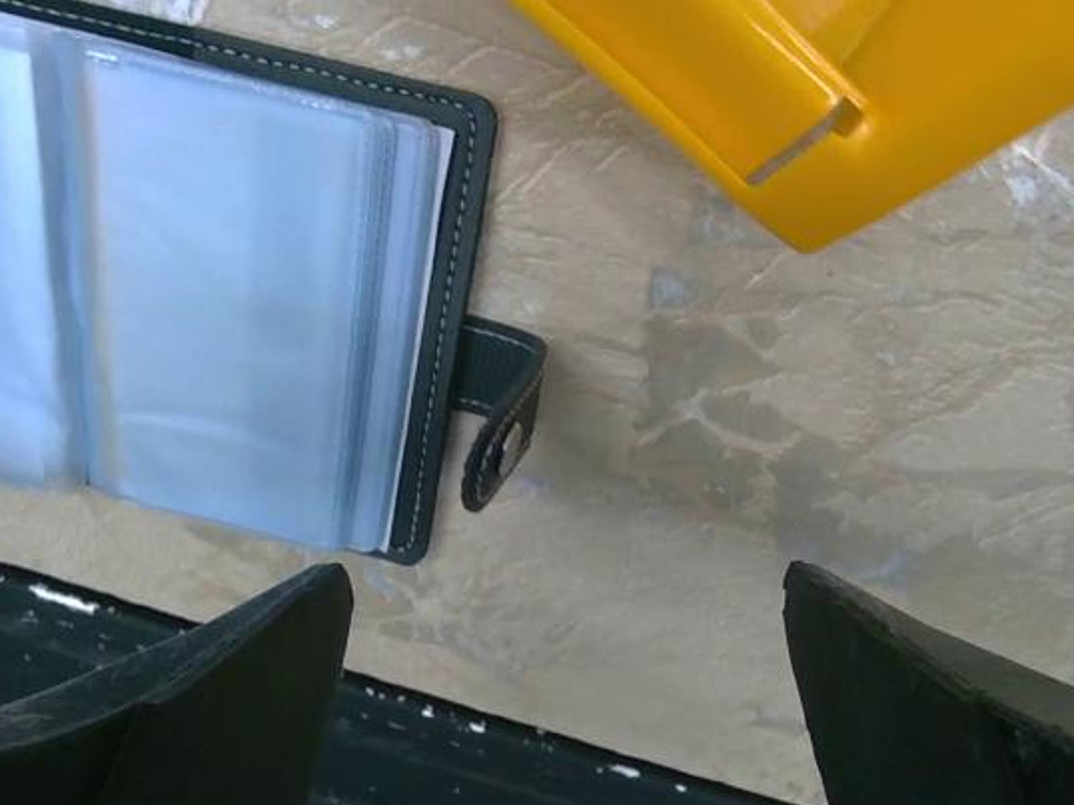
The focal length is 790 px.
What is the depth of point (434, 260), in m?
0.153
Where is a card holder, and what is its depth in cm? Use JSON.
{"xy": [198, 256], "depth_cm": 15.3}
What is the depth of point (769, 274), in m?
0.154
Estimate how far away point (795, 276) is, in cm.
15.4
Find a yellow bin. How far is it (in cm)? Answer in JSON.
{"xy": [827, 108], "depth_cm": 10.1}
